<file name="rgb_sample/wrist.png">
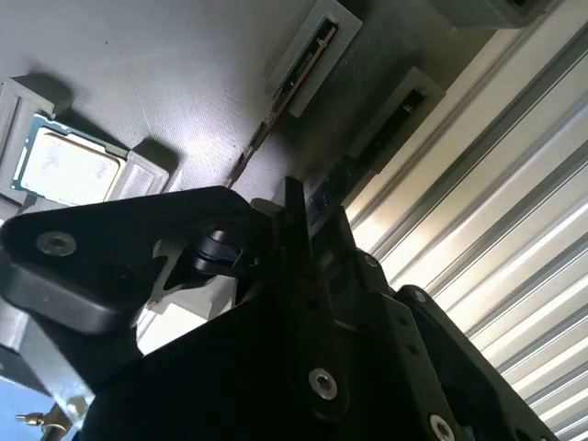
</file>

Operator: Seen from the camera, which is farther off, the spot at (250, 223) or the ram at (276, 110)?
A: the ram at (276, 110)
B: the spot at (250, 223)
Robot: A
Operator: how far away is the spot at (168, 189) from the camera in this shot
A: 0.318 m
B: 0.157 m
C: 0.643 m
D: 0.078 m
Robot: B
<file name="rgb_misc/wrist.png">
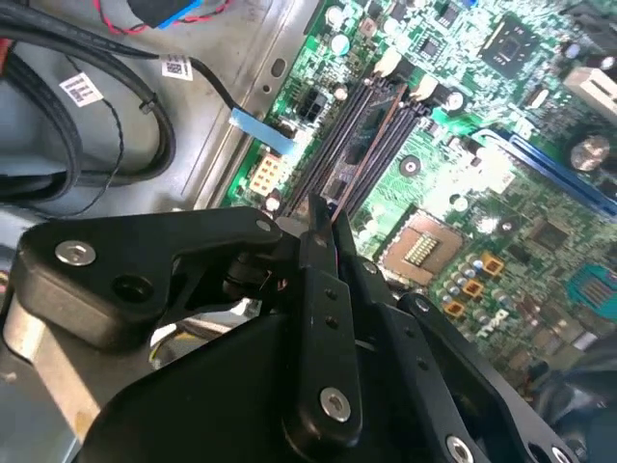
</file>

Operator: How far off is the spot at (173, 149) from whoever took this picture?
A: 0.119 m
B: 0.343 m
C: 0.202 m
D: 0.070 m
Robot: C
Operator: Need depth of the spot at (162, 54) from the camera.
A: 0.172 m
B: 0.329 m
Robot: A
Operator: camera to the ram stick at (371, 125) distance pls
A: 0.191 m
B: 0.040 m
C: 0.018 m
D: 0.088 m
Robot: A
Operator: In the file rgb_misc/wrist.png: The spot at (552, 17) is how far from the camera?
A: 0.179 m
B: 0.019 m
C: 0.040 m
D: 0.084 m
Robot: A
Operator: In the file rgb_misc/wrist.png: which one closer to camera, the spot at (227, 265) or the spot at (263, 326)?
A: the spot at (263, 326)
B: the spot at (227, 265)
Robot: A
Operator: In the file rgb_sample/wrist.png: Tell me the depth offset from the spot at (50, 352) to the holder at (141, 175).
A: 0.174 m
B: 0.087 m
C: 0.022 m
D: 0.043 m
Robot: B
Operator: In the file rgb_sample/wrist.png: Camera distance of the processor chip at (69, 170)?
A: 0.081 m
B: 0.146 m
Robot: B
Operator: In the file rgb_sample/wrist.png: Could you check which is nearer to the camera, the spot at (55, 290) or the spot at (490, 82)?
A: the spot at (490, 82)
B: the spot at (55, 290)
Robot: B
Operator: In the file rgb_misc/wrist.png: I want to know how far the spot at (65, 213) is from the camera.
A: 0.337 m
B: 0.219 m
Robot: B
